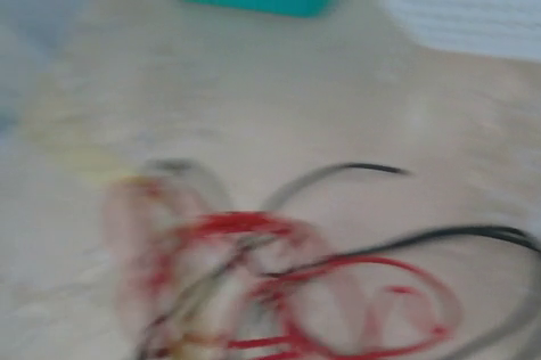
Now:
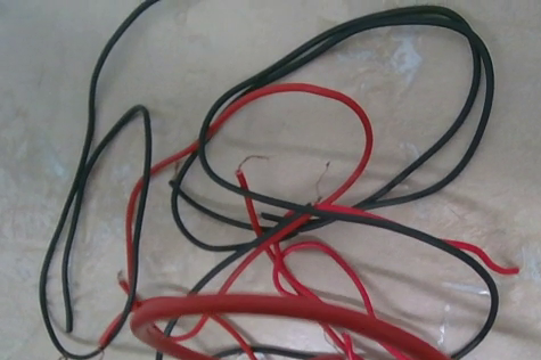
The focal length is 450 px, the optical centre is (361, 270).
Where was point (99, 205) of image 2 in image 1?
[234, 289]
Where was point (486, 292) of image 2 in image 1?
out of view
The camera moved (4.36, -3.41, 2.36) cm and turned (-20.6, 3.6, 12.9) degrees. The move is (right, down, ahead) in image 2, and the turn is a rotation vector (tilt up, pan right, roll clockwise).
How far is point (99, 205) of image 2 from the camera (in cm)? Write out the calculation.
Same point in image 1: (234, 289)
Lens distortion: small
Without the rotation = (234, 289) rotated by (20.6, -3.6, -12.9) degrees = (186, 156)
Parallax in x = 186 - 99 = 87 px
Pixels from centre = 186 - 361 = -175 px
Depth = (focal length * move right - pixels from centre * move ahead) / parallax = (450 * 4.36 - (-175) * 2.36) / 87 = (1962 - (-413)) / 87 = 2375 / 87 = 27.3 cm
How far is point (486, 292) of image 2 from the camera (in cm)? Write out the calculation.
Same point in image 1: out of view, so can't triangulate
Estimated depth ≈ 20.0 cm
